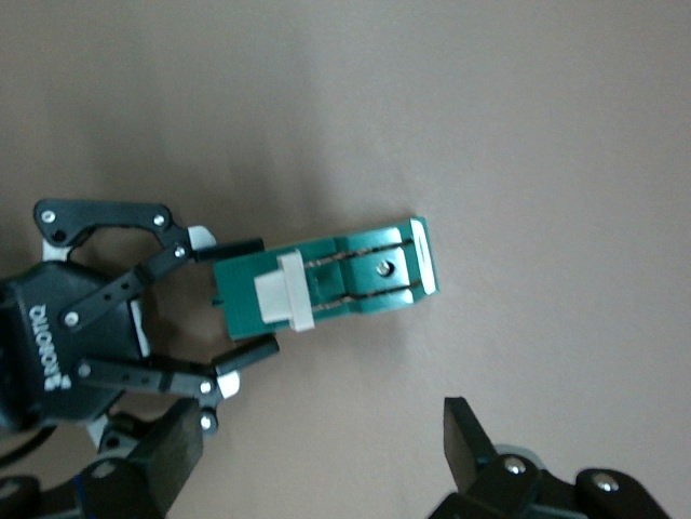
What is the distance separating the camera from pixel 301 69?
9.59 inches

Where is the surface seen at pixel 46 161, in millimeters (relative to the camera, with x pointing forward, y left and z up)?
(243, 177, 59)

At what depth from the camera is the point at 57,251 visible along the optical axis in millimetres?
200

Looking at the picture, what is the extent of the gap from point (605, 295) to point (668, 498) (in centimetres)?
14.5

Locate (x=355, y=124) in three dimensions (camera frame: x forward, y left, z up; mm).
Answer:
(247, -4, 81)

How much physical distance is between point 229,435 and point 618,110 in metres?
0.31

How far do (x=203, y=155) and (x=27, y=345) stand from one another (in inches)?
5.16

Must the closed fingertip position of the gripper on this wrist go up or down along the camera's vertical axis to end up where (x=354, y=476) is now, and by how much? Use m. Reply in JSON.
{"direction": "down", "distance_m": 0.078}

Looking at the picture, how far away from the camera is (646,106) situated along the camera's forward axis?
0.829 feet

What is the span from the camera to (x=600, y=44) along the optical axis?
0.816 feet

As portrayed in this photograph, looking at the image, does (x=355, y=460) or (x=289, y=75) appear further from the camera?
(x=355, y=460)

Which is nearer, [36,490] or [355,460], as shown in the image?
[36,490]

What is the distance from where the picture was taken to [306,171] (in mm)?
249

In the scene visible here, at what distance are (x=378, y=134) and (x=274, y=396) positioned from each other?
172 mm

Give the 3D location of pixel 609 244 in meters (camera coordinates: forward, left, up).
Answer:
(0.259, -0.163, 0.010)

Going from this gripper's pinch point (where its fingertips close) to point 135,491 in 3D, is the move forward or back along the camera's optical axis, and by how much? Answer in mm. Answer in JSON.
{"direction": "back", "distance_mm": 66}

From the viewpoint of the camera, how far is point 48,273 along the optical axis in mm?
194

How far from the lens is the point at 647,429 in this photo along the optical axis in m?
0.27

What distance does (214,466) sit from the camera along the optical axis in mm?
263

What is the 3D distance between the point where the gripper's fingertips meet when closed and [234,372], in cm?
8.5

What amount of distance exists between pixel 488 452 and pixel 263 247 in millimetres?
158

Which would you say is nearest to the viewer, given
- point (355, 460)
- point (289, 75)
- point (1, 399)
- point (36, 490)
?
point (36, 490)

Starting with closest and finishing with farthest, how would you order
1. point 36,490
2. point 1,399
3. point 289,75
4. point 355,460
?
point 36,490 → point 1,399 → point 289,75 → point 355,460

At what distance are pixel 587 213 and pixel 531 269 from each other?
0.161ft

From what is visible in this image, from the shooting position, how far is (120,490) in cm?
9.9

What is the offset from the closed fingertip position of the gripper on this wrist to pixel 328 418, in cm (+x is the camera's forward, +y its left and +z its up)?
(9.9, 0.2, -4.0)

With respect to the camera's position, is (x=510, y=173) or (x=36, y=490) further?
(x=510, y=173)
